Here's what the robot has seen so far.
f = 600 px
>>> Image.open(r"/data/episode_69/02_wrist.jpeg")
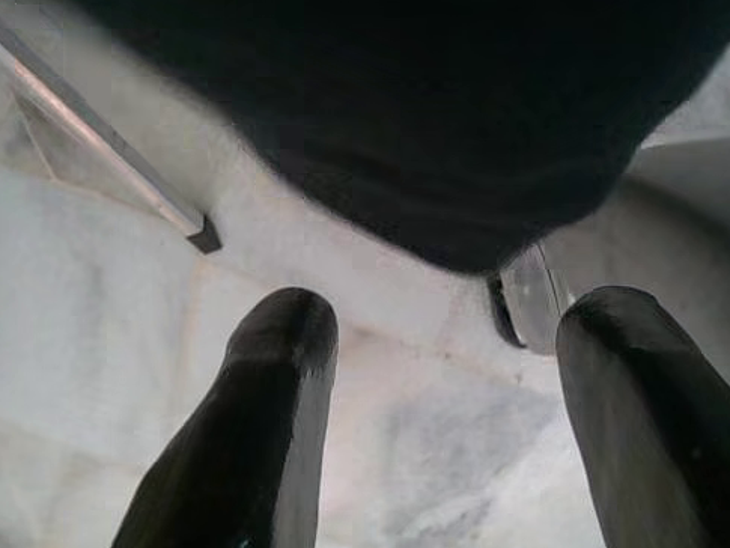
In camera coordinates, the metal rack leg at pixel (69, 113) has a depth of 44.7 cm.
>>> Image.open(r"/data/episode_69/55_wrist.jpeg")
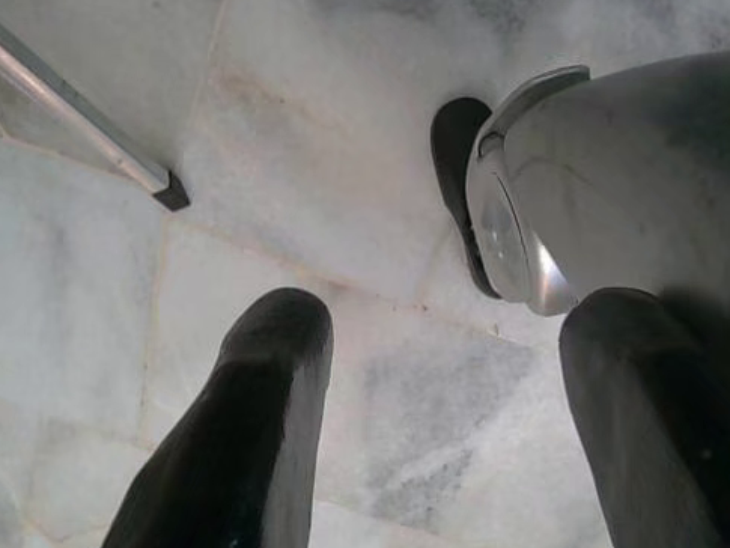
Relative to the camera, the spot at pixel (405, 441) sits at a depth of 63.7 cm.
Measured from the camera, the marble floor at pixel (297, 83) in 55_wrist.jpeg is 56.7 cm away.
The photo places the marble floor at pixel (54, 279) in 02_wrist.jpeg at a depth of 64.3 cm.
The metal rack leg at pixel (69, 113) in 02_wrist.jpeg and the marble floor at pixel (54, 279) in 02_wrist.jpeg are 25.4 cm apart.
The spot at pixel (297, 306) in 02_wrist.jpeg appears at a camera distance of 9.5 cm.
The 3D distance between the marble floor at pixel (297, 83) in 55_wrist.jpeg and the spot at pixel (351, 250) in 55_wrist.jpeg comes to 16.3 cm.
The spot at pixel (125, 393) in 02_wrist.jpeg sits 65.7 cm from the camera.
